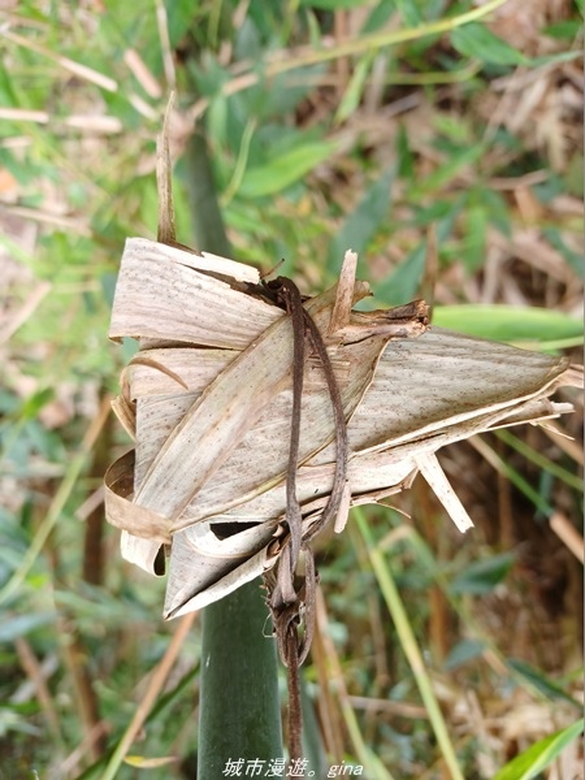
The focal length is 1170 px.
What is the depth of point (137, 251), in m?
0.355
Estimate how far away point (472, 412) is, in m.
0.349
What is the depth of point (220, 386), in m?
0.347
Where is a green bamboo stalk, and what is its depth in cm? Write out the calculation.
Position in the image: (237, 687)
Edge pixels: (224, 778), (245, 585)
Span in the image = sqrt((245 - 224)^2 + (778 - 585)^2) = 194 px
Actual span: about 5.9 cm
Depth = focal length * actual span / span in the image = 1170 * 5.9 / 194 = 35.6 cm
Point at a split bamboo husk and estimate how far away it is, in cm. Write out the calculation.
Position in the image: (246, 414)
Edge pixels: (113, 464), (573, 367)
Span in the image = sqrt((573 - 113)^2 + (464 - 367)^2) = 470 px
Actual span: about 14.2 cm
Depth = focal length * actual span / span in the image = 1170 * 14.2 / 470 = 35.3 cm
